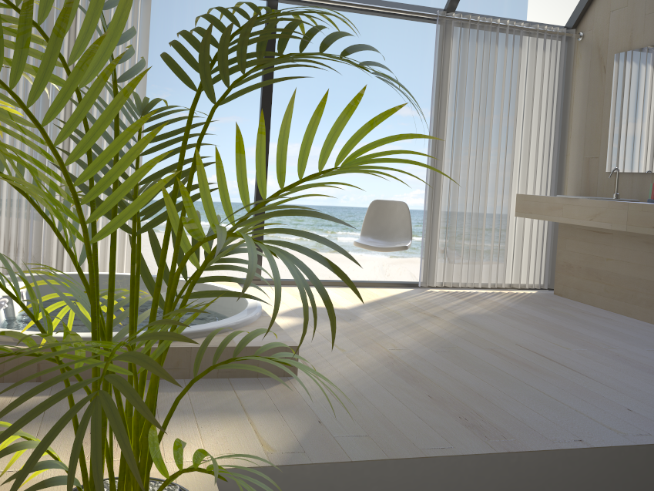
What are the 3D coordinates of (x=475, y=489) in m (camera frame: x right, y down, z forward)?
(0.45, 0.73, 2.13)

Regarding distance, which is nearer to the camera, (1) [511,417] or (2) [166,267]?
(2) [166,267]

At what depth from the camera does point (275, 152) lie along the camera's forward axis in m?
15.1

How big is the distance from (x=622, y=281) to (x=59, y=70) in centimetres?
400

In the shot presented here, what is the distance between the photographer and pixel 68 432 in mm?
2071

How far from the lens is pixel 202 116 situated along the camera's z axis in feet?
48.3

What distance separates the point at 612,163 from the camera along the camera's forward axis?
4.99m

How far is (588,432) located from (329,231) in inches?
517

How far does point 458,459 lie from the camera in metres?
2.11

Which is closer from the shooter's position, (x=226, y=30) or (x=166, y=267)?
(x=226, y=30)

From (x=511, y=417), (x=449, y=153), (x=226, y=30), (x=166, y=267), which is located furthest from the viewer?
(x=449, y=153)

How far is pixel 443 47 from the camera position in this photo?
16.4 feet

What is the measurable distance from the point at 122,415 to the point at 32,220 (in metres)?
3.65

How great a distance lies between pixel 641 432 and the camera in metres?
2.43

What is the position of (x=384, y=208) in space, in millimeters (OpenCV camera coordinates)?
(411, -266, 4862)

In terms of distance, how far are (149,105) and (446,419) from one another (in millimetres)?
1565

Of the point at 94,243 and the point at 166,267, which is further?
the point at 166,267

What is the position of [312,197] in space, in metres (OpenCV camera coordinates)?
(-0.33, -1.08, 15.36)

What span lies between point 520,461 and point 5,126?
3605 mm

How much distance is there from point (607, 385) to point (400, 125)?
12.8 metres

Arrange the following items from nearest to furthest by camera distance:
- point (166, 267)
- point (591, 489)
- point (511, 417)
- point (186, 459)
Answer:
1. point (166, 267)
2. point (186, 459)
3. point (591, 489)
4. point (511, 417)

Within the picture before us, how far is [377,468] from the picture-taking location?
203 cm

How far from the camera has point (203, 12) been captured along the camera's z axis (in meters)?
14.5
